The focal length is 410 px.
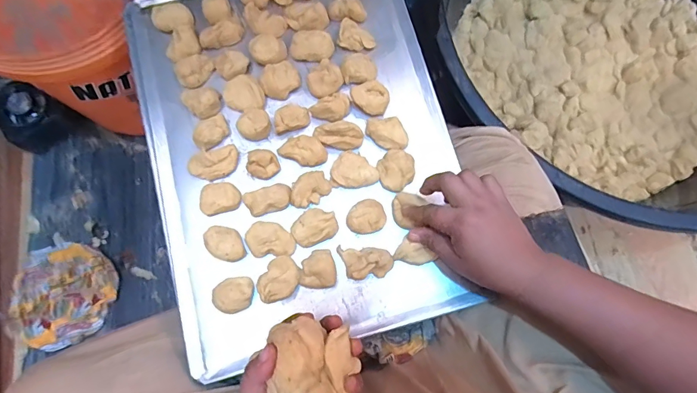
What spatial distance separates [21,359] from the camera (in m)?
0.744

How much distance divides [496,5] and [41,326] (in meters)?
1.069

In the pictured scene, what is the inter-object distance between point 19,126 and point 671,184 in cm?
124.3

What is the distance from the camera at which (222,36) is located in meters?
0.474

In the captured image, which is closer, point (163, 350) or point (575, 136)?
point (163, 350)

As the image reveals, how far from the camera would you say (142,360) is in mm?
420

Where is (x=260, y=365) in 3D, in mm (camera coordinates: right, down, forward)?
(-69, 132, 320)

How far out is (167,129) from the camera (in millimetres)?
475

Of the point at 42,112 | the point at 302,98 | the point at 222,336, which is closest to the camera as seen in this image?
the point at 222,336

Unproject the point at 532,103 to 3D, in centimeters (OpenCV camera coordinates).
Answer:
(37.0, -18.8, 80.9)

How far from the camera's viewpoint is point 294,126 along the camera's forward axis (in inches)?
17.98

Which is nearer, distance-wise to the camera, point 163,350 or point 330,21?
point 163,350

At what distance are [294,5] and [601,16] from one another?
70.1 centimetres

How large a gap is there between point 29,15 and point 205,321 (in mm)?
662

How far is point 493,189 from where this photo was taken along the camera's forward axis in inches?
15.77

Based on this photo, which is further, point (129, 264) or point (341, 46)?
point (129, 264)

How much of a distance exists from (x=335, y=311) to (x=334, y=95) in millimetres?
239

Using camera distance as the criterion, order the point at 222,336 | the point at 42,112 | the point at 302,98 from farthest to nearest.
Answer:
the point at 42,112 > the point at 302,98 > the point at 222,336

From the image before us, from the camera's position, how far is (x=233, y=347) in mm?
435

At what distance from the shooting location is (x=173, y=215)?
0.446 metres

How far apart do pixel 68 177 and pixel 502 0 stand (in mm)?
947

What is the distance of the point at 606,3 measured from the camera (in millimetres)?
828

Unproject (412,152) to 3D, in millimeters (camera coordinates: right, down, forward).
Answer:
(74, -51, 469)
